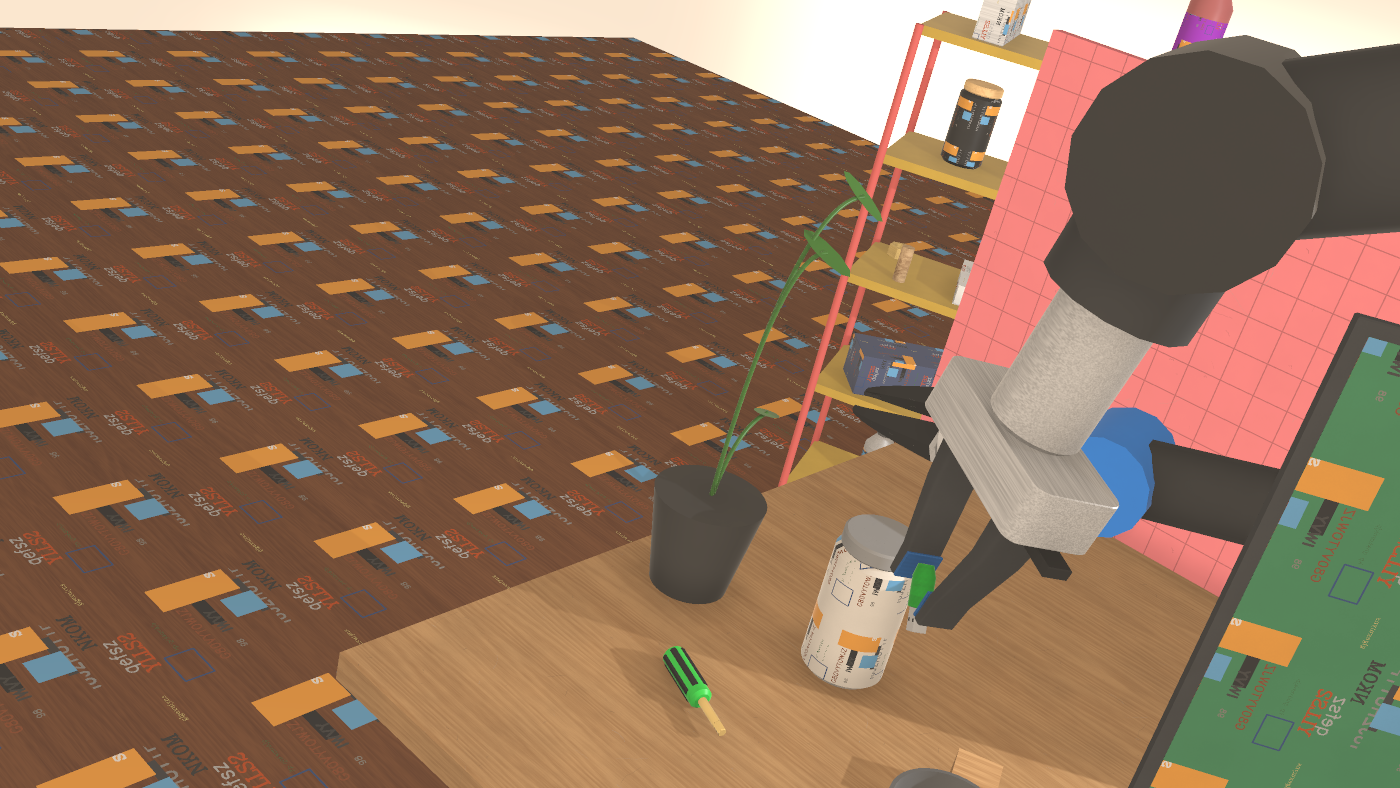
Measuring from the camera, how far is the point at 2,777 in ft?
5.899

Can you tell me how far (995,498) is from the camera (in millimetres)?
602

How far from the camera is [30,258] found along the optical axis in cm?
316.8

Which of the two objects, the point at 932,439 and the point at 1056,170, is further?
the point at 1056,170

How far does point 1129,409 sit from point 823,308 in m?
2.826

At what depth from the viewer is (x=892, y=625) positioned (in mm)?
1141

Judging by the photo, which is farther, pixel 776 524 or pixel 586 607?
pixel 776 524

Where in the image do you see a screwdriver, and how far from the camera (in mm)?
[691, 684], 1094 mm

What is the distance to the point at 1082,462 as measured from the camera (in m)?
0.618

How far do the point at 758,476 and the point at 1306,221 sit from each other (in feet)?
8.389

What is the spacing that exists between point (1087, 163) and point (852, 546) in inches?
24.68

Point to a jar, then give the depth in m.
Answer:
[858, 605], 1.126 m

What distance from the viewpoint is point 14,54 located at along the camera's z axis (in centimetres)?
445.7

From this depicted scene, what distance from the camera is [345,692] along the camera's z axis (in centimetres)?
209.9

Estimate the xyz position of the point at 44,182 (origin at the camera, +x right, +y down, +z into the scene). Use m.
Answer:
(-1.725, -0.557, 3.581)

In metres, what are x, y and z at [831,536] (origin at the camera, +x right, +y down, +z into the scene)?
(0.135, 0.146, 1.396)

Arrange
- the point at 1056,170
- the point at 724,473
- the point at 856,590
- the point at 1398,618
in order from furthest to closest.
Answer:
1. the point at 1056,170
2. the point at 724,473
3. the point at 856,590
4. the point at 1398,618

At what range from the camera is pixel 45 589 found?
7.054 feet

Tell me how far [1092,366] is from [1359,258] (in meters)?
0.881
